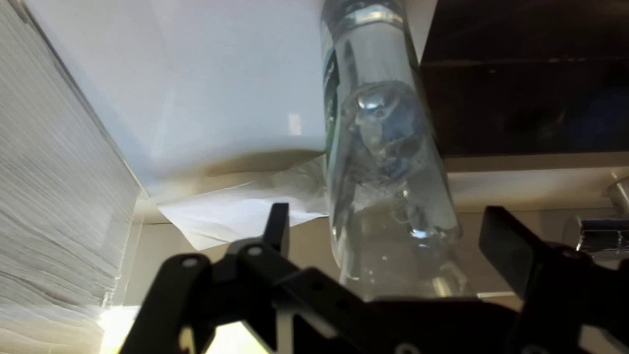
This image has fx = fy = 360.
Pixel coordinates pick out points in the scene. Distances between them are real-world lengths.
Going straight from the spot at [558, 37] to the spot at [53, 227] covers 553 mm.
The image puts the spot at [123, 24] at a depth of 222 mm.
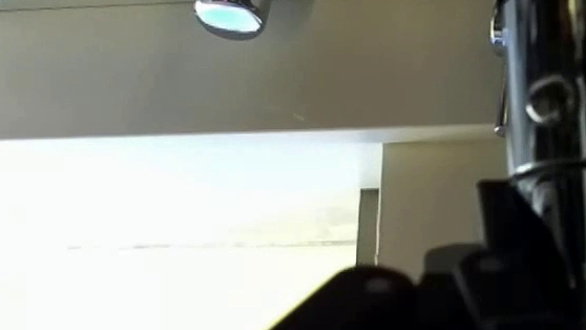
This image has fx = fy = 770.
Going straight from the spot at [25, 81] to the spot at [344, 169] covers 217 mm.
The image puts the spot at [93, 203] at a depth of 638 mm.
